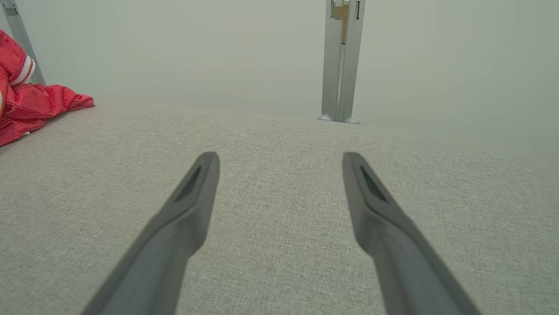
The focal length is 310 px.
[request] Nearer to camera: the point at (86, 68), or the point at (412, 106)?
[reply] point at (412, 106)
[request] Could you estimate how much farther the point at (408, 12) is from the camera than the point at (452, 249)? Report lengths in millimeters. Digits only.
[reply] 343
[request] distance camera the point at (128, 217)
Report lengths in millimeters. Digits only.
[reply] 280
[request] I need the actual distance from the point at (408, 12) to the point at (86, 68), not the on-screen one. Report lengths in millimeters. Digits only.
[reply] 915
